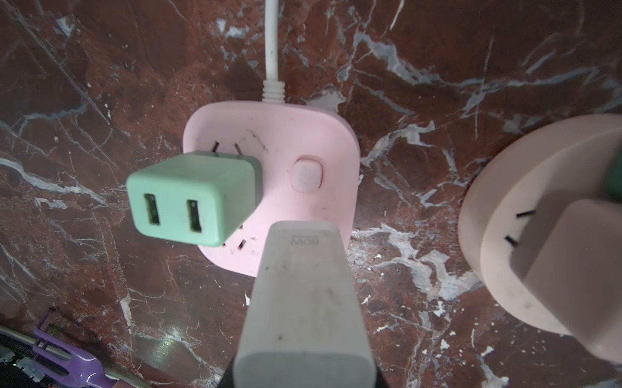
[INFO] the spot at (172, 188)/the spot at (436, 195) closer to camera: the spot at (172, 188)
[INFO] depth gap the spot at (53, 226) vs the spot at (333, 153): 9.3 centimeters
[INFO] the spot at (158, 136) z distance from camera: 16.3 centimeters
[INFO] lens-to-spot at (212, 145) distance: 12.6 centimeters
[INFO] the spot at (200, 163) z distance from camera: 10.3 centimeters
